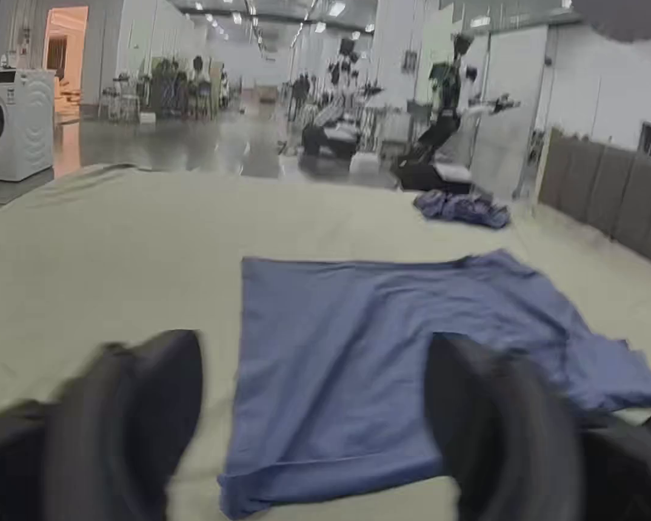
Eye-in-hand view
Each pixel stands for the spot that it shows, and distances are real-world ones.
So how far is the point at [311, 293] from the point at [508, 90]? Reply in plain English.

About 3377mm apart.

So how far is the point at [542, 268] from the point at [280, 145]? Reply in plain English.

About 4202mm apart.

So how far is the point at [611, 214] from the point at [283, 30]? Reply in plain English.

About 7661mm apart.

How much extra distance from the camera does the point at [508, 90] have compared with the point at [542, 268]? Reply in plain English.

The gap is 2057mm.

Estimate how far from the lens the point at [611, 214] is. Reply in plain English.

About 1037mm from the camera.

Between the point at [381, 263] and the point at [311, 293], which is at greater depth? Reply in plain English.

The point at [381, 263], I'd say.

